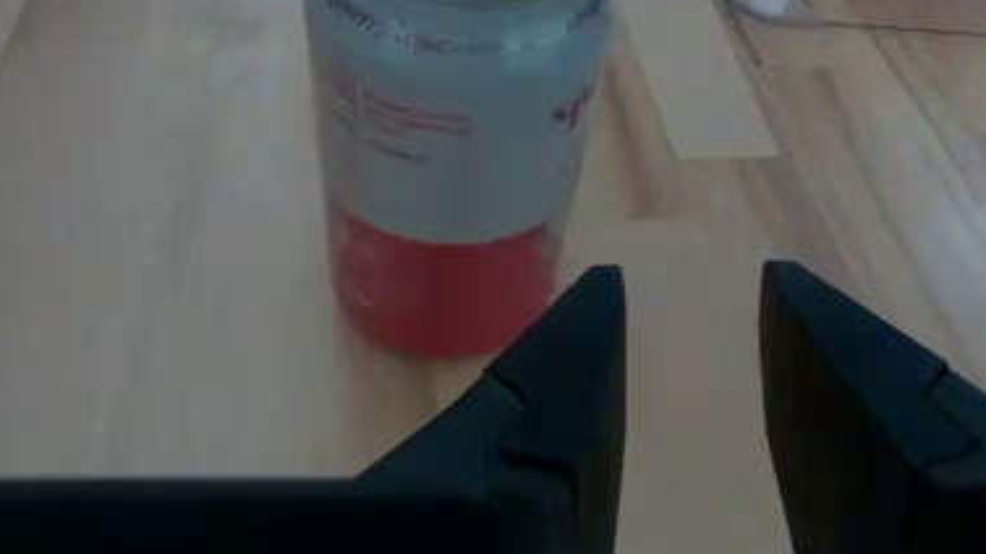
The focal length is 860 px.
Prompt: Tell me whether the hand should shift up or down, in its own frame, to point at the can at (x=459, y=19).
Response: In the tool frame, the vertical direction toward the can at (x=459, y=19) is up.

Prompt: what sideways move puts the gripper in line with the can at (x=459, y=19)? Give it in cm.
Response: I need to move sideways to line up with the can at (x=459, y=19), and the move is 3.6 cm to the left.

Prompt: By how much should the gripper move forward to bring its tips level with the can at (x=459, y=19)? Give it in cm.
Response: Depth-wise, along the approach, the can at (x=459, y=19) lies in front of the fingers by 6.5 cm.

